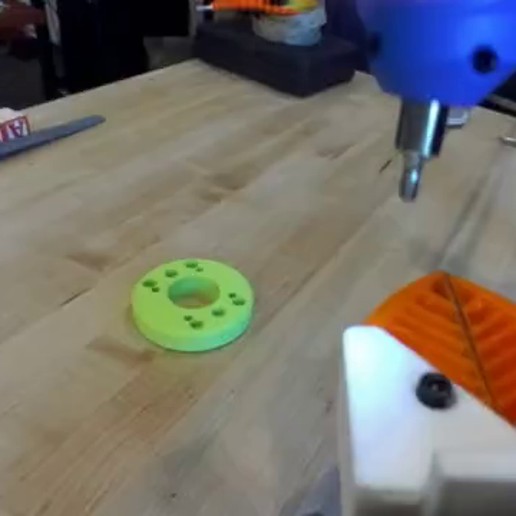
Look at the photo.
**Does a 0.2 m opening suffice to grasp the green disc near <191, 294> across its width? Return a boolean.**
True

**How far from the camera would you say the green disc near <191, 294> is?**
0.408 m

